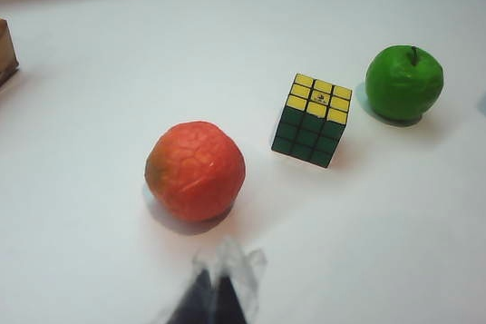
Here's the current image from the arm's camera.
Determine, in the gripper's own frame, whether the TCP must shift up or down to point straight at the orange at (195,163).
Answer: down
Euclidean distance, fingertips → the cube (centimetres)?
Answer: 27.8
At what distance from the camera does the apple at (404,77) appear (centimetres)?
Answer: 42.5
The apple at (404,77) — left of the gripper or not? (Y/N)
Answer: N
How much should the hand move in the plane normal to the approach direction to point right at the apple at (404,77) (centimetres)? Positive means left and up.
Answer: [-16.3, -8.5]
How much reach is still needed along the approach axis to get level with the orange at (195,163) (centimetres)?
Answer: 17.1
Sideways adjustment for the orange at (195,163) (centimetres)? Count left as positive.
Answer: +3.2
